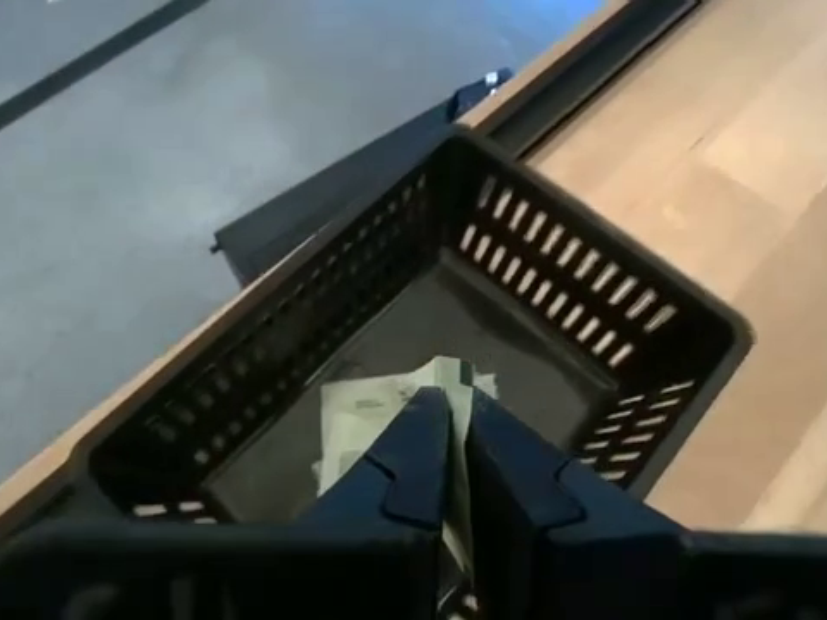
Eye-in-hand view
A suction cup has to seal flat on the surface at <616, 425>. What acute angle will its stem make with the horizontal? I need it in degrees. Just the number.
10
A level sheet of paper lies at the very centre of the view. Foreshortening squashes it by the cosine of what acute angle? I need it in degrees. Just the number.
25
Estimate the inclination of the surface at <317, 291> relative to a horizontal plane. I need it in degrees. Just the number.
78
